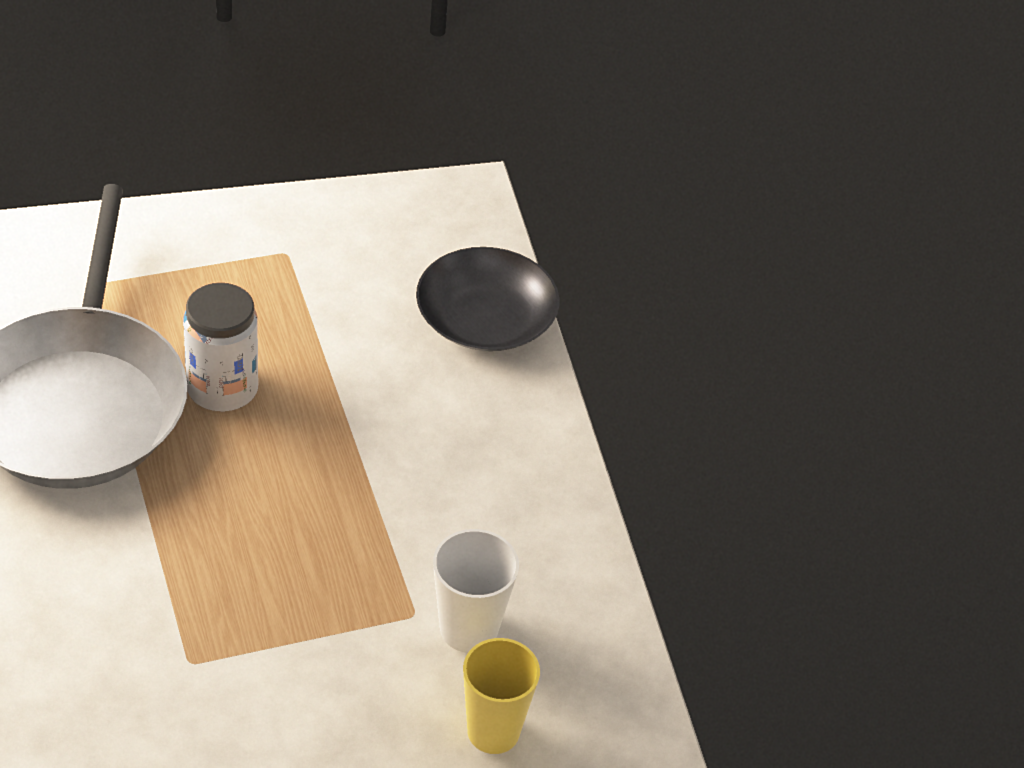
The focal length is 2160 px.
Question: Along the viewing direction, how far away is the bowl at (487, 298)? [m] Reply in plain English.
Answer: By my estimate, the bowl at (487, 298) is 2.43 meters from the camera.

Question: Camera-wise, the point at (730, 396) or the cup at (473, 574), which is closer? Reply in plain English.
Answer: Between the point at (730, 396) and the cup at (473, 574), the one that comes first in depth is the cup at (473, 574).

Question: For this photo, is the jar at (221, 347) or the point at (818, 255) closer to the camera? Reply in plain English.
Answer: Of the two, the jar at (221, 347) and the point at (818, 255), the one nearest the camera is the jar at (221, 347).

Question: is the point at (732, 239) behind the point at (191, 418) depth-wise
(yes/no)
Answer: yes

